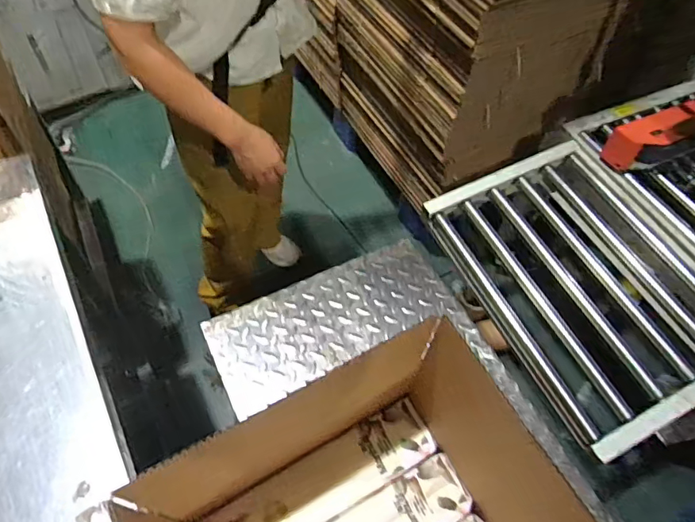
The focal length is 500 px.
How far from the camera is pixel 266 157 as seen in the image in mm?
884

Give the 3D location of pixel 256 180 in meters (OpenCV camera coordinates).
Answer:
(-0.164, -0.146, 0.913)

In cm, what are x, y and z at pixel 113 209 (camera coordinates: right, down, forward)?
(-76.1, -16.9, 163.9)

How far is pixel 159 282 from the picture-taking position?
1530 mm

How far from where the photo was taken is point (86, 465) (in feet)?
1.799

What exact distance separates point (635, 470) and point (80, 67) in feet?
6.872

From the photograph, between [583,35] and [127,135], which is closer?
[583,35]

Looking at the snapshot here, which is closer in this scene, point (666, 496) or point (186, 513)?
point (186, 513)

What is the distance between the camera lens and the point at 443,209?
1.078 meters

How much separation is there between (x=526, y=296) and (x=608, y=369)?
0.214 metres

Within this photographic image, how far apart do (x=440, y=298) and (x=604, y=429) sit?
0.395 metres

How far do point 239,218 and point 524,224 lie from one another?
63.4 centimetres

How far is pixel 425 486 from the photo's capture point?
28.41 inches

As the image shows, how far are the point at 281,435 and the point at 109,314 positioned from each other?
85.1 centimetres

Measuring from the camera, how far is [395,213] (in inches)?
65.46

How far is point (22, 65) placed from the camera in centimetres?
161.0

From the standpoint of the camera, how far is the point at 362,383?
0.635m

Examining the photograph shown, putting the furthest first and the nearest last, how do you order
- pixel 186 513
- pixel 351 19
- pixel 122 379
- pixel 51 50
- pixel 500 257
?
pixel 51 50, pixel 351 19, pixel 122 379, pixel 500 257, pixel 186 513

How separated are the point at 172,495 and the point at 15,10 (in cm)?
160.8

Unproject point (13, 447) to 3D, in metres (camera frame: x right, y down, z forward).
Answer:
(-0.360, 0.200, 0.551)

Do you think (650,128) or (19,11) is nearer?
(650,128)

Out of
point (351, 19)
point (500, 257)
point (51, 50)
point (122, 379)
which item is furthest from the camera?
point (51, 50)

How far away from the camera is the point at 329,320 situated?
1.010m
